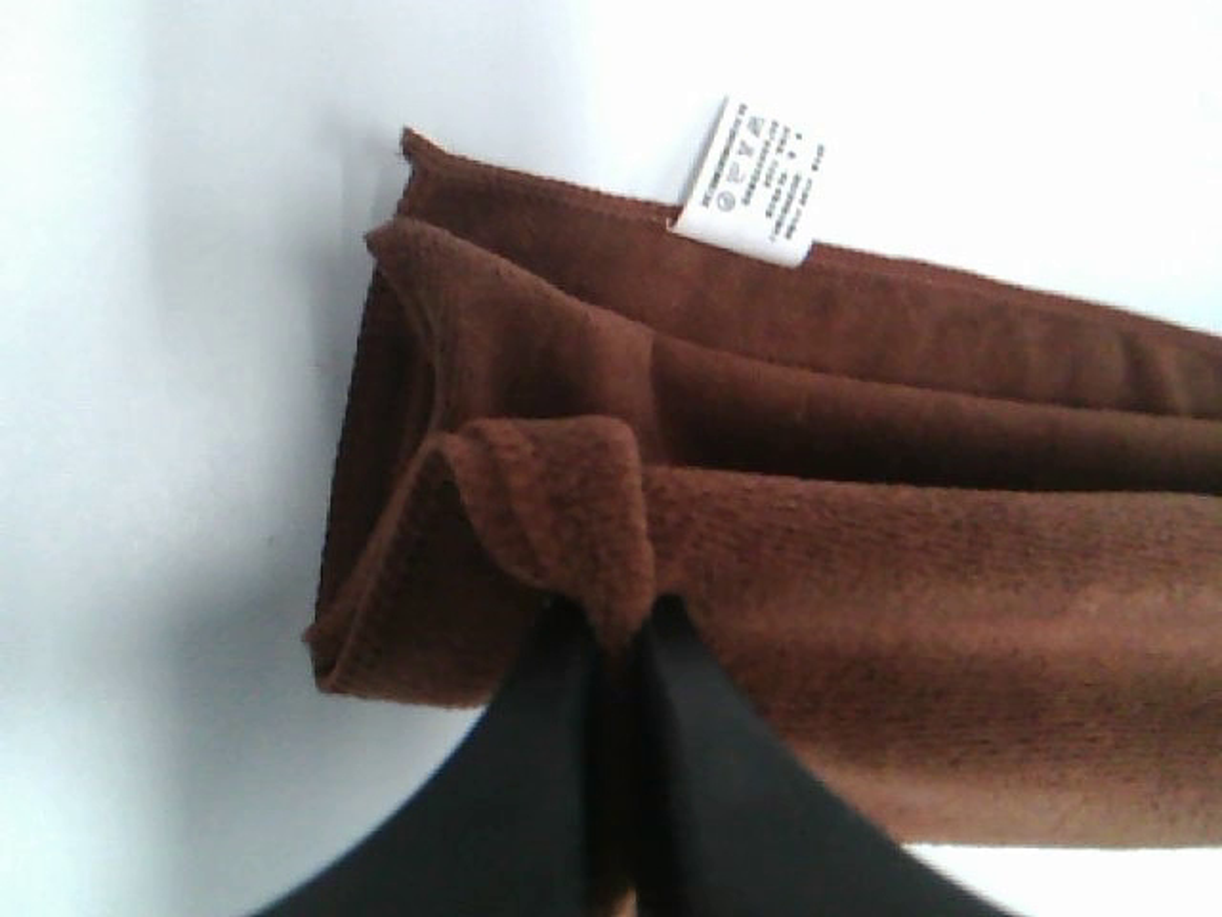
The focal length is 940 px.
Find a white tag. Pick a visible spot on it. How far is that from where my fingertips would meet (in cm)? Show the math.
Where the fingertips would meet: at (606, 664), depth ≈ 12.1 cm
White tag: at (758, 180), depth ≈ 19.3 cm
Forward = object depth − fingertip depth = 19.3 − 12.1 = 7.2 cm
Right of the fingertips ≈ 3.1 cm
Down from the fingertips ≈ -8.0 cm
Straight-line distance = √(forward² + right² + down²) = √(7.2² + 3.1² + (-8.0)²) = 11.2 cm
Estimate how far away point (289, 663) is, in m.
0.17
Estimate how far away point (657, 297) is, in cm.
17.9
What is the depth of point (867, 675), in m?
0.13
